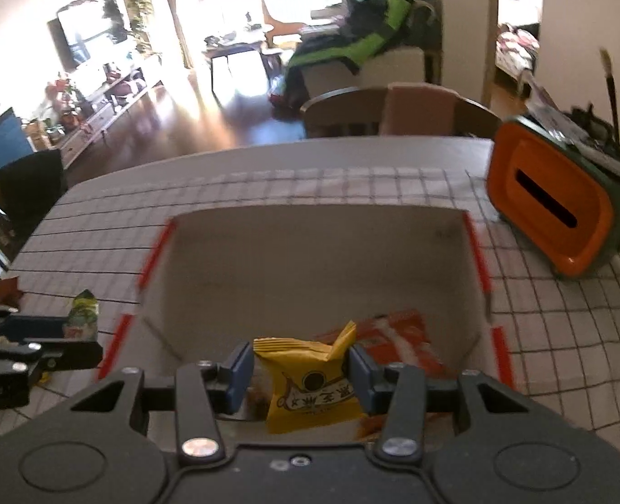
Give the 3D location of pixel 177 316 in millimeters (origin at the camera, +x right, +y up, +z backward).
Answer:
(-128, -61, -305)

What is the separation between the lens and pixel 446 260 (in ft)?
1.004

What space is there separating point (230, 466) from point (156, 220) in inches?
19.59

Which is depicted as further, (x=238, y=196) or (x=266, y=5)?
(x=266, y=5)

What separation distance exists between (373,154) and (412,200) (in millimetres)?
133

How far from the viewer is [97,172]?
2.420 m

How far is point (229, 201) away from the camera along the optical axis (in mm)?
489

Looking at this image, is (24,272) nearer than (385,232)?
No

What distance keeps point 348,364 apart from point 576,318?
1.072ft

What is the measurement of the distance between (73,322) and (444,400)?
200mm

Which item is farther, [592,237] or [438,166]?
[438,166]

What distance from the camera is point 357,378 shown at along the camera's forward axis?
0.112 meters

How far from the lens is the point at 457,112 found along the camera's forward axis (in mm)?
625

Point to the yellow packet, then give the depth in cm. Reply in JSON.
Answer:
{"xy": [309, 387], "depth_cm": 13.5}

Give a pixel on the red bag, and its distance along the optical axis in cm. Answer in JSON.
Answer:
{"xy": [392, 337], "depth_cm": 25.7}

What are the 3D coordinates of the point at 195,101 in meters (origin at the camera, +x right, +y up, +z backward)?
(-1.197, 1.610, -3.178)

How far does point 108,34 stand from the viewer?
282.5cm

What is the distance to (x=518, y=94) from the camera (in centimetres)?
251.6

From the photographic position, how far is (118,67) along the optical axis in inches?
120.41
